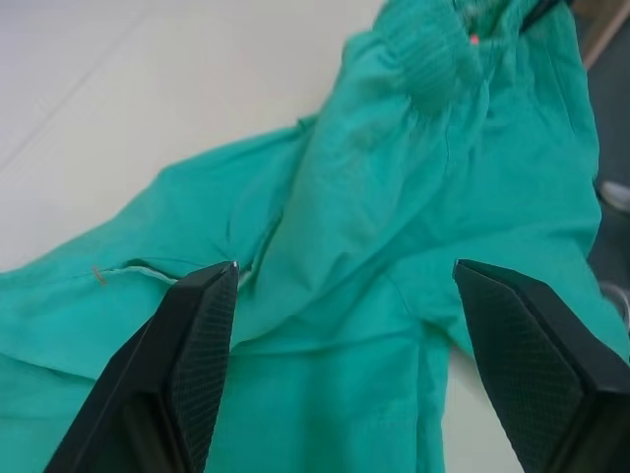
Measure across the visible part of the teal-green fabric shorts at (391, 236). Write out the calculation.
True size ~ 29.2 cm
Edges: (80, 236), (594, 236)
Apparent size = 594 - 80 = 514 px
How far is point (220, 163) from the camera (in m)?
0.230
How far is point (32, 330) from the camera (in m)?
0.166
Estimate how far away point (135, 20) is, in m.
0.361
